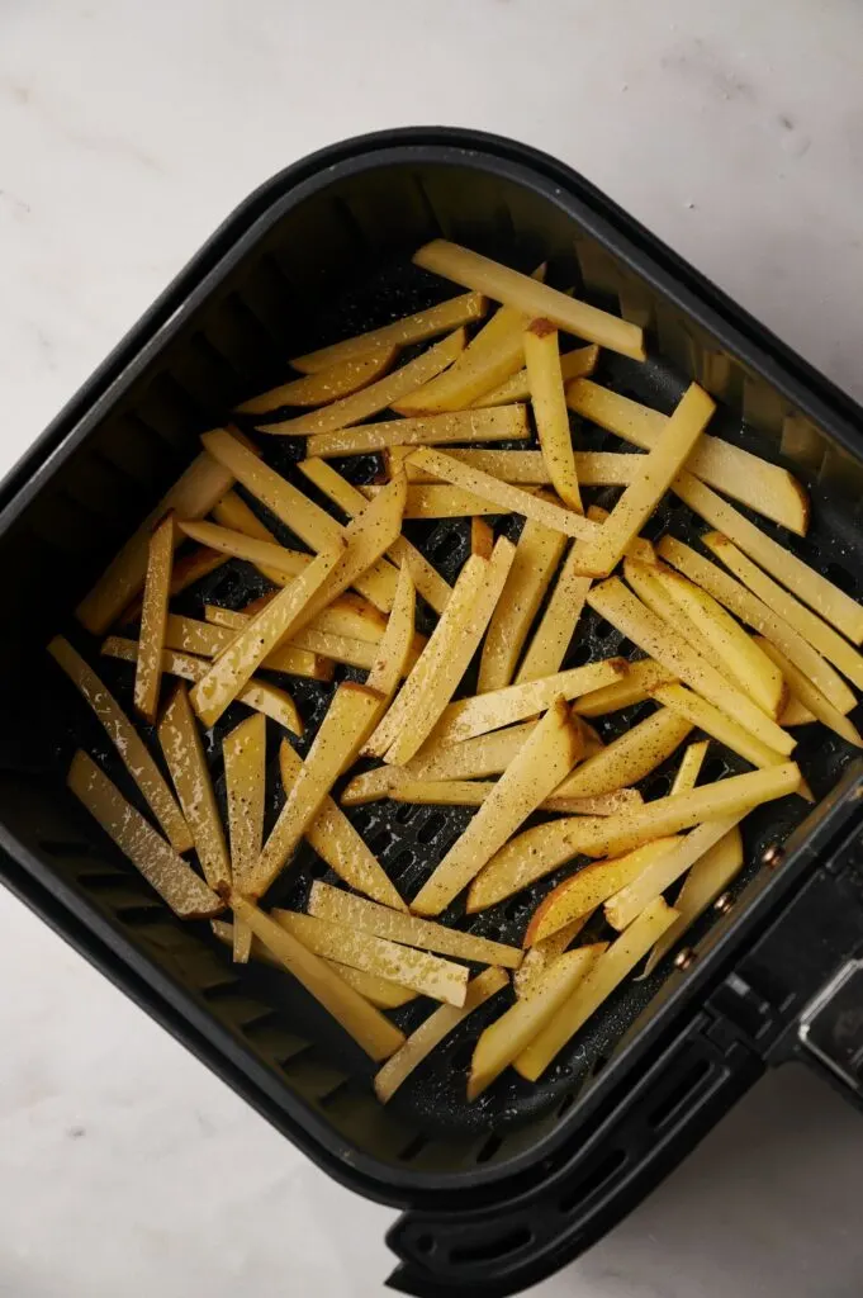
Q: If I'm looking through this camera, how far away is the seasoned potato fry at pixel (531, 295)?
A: Around 0.555 metres
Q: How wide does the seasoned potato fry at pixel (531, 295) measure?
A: Around 0.010 metres
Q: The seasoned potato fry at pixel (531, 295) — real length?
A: Around 0.072 metres
